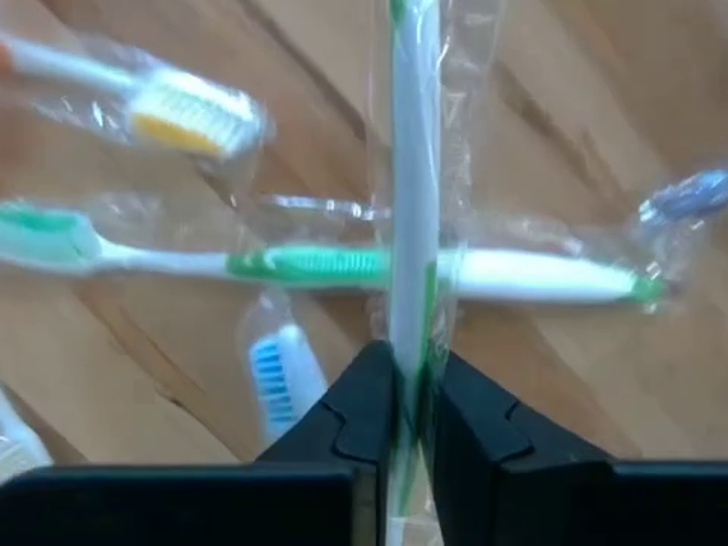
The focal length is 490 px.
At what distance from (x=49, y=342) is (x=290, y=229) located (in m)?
0.077

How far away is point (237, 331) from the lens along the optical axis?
0.137m

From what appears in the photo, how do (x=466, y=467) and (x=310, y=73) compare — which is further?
(x=310, y=73)

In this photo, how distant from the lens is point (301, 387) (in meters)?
0.130

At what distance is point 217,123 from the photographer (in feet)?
0.413

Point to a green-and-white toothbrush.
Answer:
[404,182]

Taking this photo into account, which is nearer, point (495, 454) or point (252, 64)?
point (495, 454)

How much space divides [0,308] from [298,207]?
8.6 cm

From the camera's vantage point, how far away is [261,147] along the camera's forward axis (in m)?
0.131

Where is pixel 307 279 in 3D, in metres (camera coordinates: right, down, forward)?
(-0.015, 0.002, 0.131)

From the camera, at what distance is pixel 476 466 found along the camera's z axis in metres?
0.065

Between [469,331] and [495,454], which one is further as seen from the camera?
[469,331]

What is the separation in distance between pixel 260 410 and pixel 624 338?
107 mm

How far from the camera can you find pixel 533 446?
0.200ft

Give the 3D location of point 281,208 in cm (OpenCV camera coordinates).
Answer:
(-2.2, -1.8, 13.3)

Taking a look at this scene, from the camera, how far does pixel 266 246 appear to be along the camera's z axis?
0.438 feet

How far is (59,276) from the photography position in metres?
0.135

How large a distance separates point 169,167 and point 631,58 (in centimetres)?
12.6
